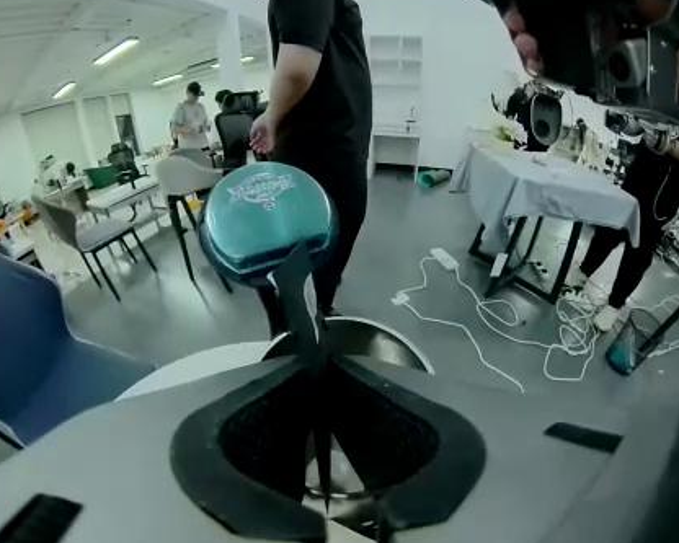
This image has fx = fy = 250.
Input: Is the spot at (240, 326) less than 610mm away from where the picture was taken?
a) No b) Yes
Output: a) No
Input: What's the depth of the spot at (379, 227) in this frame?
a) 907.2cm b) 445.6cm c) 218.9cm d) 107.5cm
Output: c) 218.9cm
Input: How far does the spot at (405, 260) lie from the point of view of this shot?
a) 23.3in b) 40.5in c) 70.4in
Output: c) 70.4in
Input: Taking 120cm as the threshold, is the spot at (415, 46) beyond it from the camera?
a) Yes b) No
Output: a) Yes
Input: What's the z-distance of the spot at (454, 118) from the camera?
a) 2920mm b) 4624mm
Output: a) 2920mm
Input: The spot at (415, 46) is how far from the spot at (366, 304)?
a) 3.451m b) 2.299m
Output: a) 3.451m
